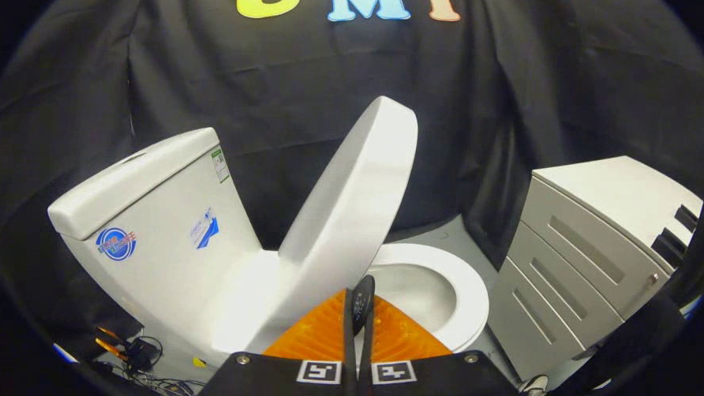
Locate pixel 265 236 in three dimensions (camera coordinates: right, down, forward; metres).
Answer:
(-0.439, 0.228, 1.232)

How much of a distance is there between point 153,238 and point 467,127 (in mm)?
1296

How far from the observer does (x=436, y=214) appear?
134.9cm

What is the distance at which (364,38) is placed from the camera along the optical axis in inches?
33.69

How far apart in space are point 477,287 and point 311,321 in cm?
34.5

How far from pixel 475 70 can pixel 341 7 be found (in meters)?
0.705

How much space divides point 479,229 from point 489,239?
90mm

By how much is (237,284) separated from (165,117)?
905mm

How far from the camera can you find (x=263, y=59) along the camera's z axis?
827 millimetres

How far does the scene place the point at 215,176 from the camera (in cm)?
45.6

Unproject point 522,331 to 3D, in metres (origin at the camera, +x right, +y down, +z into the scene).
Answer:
(0.422, 0.407, 0.444)

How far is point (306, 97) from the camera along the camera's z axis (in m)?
0.945

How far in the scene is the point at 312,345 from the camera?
92 mm

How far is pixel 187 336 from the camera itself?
10.48 inches

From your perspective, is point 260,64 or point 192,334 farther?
point 260,64

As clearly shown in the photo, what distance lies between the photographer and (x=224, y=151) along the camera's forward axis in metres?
0.980

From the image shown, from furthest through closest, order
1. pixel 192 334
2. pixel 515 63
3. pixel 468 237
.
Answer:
pixel 468 237, pixel 515 63, pixel 192 334

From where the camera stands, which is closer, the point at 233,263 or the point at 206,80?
the point at 233,263

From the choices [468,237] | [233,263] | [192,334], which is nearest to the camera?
[192,334]

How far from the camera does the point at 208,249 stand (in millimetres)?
390

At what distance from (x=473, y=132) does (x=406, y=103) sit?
37.9 cm

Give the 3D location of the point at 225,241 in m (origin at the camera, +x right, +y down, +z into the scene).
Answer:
(-0.245, 0.101, 0.444)

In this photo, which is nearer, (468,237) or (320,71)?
(320,71)
